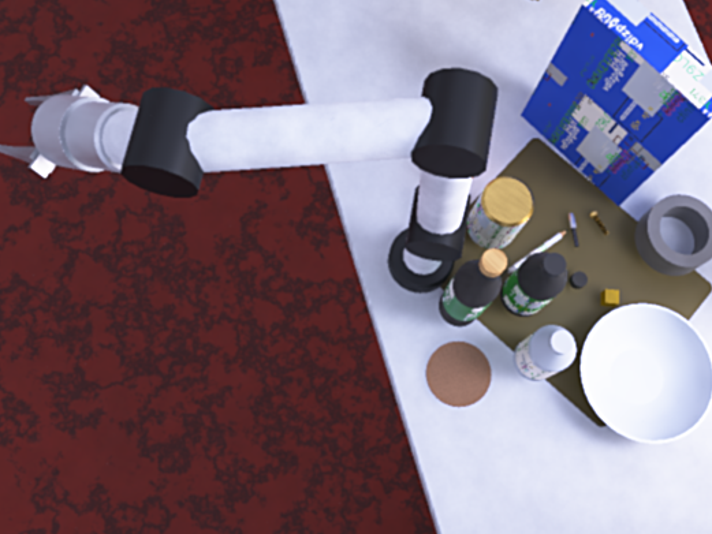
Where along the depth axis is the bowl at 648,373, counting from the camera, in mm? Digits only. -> 1138
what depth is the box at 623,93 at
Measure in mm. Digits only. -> 1020
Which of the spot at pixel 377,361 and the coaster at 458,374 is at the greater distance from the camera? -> spot at pixel 377,361
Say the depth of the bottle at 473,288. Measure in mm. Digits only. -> 992
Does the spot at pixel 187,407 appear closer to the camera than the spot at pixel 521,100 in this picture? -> no
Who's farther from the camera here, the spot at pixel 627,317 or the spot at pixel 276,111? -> spot at pixel 627,317
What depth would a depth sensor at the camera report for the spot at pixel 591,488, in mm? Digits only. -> 1092
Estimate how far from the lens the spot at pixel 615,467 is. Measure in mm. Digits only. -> 1102
